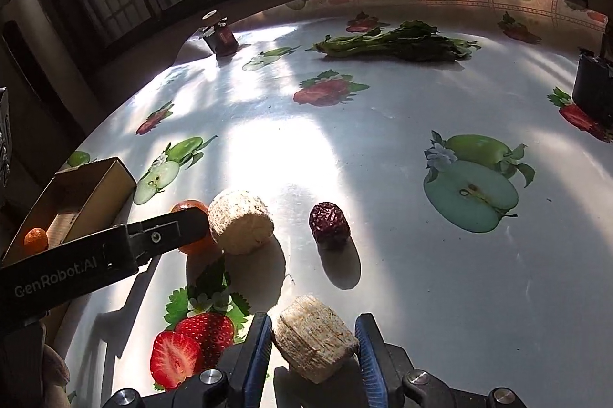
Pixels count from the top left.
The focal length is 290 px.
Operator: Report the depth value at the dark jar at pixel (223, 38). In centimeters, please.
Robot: About 46.2 centimeters
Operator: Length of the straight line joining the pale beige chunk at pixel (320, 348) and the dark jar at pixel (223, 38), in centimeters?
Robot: About 60.8 centimeters
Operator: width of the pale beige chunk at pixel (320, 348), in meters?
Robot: About 0.031 meters
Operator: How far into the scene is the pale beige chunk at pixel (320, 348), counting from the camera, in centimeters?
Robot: About 10.0 centimeters
